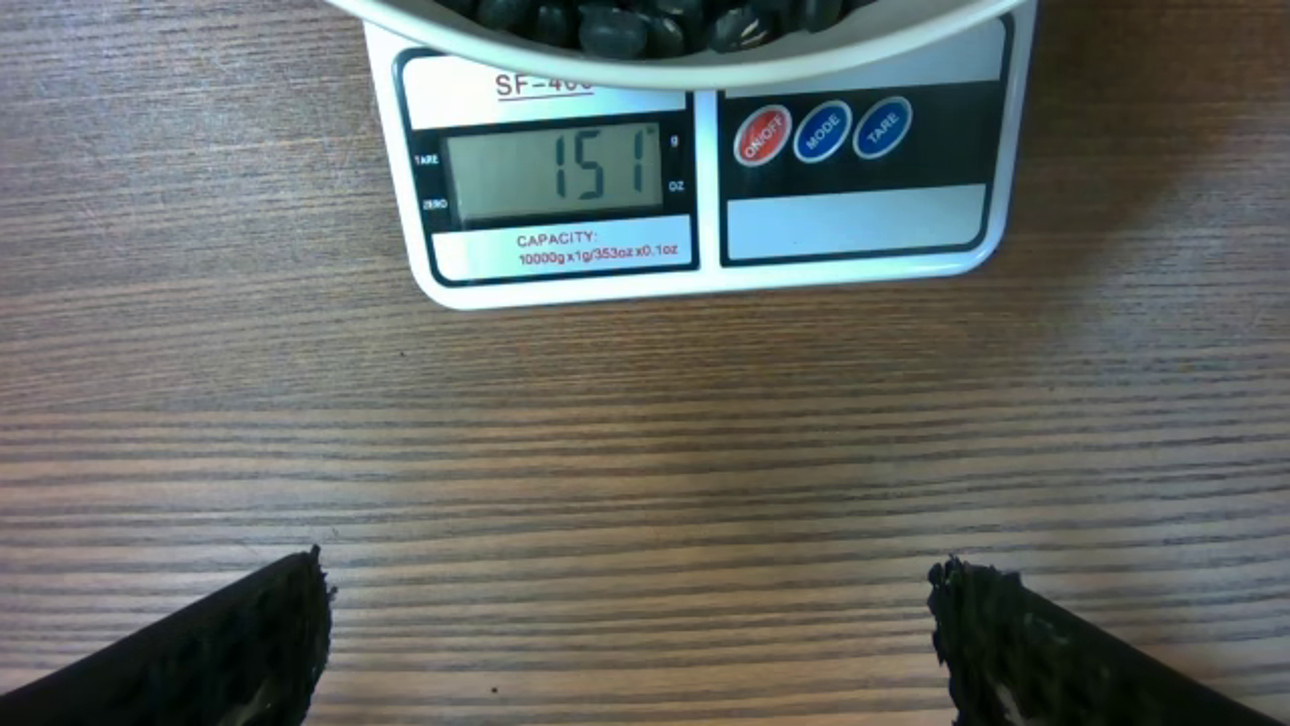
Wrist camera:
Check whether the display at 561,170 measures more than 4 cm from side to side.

nope

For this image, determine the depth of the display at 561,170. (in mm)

I'd estimate 158 mm.

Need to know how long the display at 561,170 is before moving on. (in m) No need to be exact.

Approximately 0.05 m.

